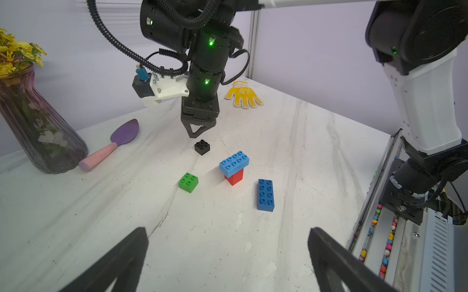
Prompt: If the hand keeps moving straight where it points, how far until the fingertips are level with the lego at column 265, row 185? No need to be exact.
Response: ~24 centimetres

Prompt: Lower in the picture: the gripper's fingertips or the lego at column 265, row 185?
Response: the gripper's fingertips

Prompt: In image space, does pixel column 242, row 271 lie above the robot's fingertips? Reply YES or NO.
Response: NO

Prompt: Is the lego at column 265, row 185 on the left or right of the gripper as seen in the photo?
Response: right

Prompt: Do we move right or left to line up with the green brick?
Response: left

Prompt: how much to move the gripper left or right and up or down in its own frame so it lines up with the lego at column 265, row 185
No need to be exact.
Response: 8 centimetres to the right, then 16 centimetres down

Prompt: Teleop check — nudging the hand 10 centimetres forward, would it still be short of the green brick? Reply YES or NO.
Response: YES

